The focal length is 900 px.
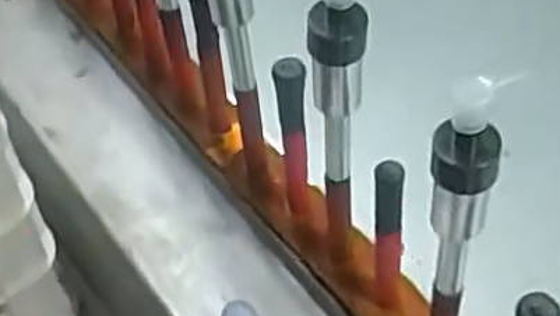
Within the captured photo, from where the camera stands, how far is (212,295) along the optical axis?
2.113ft

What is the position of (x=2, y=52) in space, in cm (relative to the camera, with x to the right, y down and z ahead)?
(-25.3, -9.6, 82.1)

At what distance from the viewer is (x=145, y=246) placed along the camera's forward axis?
0.652m

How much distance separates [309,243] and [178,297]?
0.329 ft

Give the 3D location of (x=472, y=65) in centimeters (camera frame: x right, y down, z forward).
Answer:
(24.0, -11.6, 112.2)

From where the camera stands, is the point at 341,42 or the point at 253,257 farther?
the point at 253,257

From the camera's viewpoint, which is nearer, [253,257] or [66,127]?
[253,257]

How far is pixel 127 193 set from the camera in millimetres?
697

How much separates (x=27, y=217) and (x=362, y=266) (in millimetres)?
262

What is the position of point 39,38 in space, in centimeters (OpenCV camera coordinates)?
(-21.9, -10.9, 82.0)

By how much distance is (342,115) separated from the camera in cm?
49.7

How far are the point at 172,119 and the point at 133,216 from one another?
3.81 inches

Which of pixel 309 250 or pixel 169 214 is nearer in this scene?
pixel 309 250

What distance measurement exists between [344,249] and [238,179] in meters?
0.113

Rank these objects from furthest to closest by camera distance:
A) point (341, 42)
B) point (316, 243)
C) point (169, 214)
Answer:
point (169, 214) > point (316, 243) > point (341, 42)

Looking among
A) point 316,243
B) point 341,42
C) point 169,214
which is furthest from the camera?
point 169,214

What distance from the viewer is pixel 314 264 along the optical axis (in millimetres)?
617

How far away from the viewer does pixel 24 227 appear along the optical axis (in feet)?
2.260

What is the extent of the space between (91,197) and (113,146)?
5.0cm

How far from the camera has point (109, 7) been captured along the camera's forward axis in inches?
31.34

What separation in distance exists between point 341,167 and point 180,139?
221mm

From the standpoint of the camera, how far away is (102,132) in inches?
28.84

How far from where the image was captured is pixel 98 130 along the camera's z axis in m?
0.735
